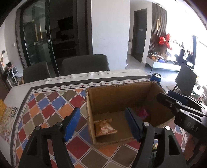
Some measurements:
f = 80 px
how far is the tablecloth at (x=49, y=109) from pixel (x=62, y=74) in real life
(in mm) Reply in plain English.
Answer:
The 3D distance between pixel (x=62, y=74) and the tablecloth at (x=49, y=109) comes to 325 mm.
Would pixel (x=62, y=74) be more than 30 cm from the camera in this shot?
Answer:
Yes
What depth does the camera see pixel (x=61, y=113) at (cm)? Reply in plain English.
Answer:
Along the camera's viewing axis, pixel (x=61, y=113) is 31.2 cm out.
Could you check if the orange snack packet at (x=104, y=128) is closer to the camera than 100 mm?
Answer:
No
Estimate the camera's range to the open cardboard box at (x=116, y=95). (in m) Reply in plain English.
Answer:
Seen from the camera, the open cardboard box at (x=116, y=95) lies at a depth of 0.244 m.
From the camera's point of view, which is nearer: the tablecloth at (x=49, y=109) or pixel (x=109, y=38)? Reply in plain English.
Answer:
Between the tablecloth at (x=49, y=109) and pixel (x=109, y=38), the one that comes first in depth is the tablecloth at (x=49, y=109).
